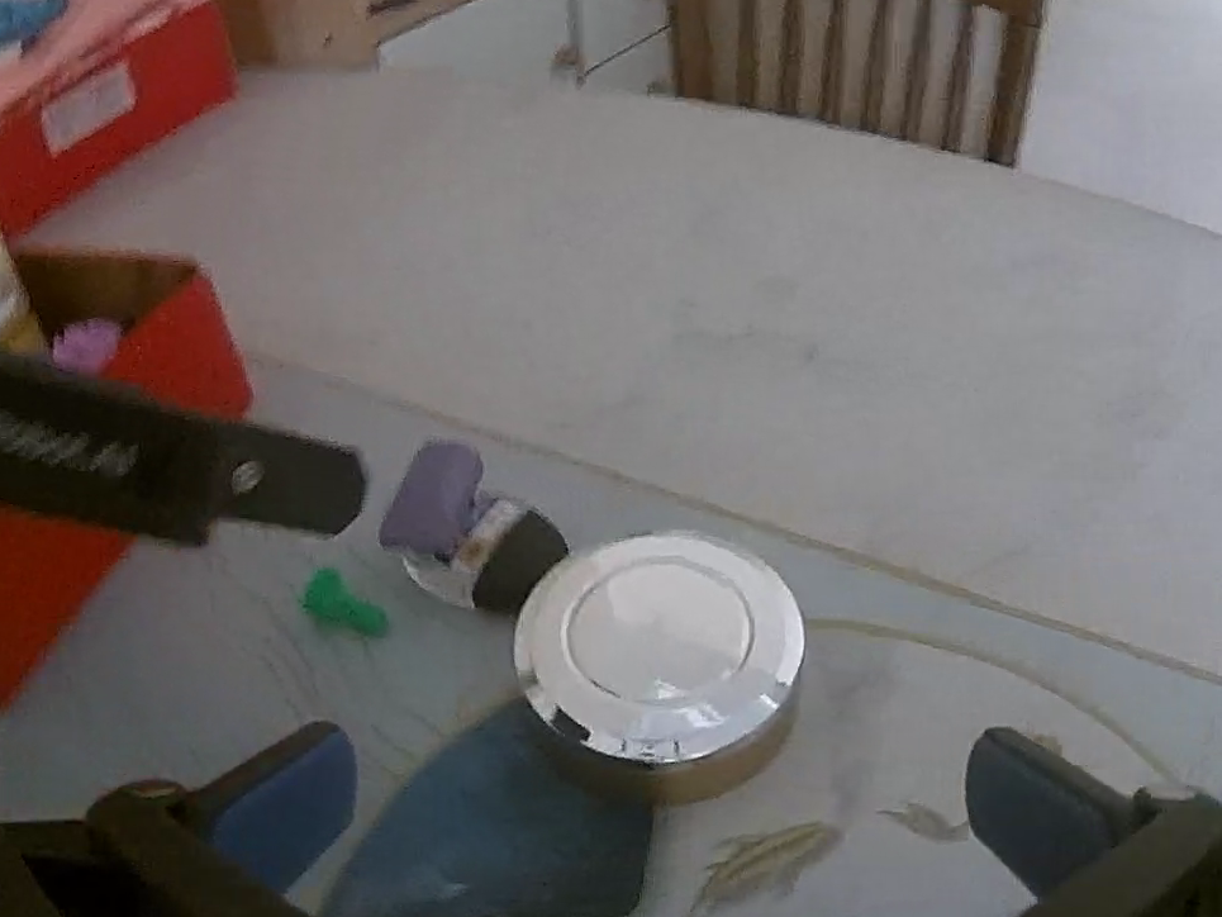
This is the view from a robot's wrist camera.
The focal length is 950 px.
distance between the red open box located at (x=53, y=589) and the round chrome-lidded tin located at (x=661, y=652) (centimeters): 21.1
